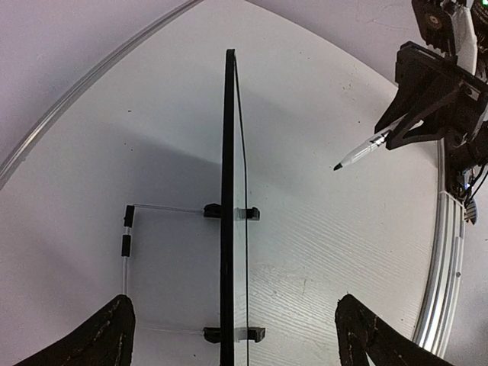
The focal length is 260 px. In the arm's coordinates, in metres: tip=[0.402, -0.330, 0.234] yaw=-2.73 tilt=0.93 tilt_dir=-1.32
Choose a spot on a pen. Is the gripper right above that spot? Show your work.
Pen: pixel (377, 140)
Going straight down, the gripper lands at: (200, 302)
Error right in the image ≈ 0.116 m
Error up in the image ≈ 0.114 m
Image right, in the arm's axes = (cos(yaw), sin(yaw)) = (cos(-2.73), sin(-2.73)) = (-0.916, -0.400)
Image up, in the arm's axes = (-sin(yaw), cos(yaw)) = (0.400, -0.916)
Move = error right × image right + error up × image up = 0.116 × (-0.916, -0.400) + 0.114 × (0.400, -0.916) = (-0.061, -0.151) m
Goal = tip + move = (0.402, -0.330) + (-0.061, -0.151) = (0.341, -0.481) m
Length of the move = √((-0.061)² + (-0.151)²) = 0.163 m
Lined up (within 0.02 m)? 0.163 ≥ 0.02, so no
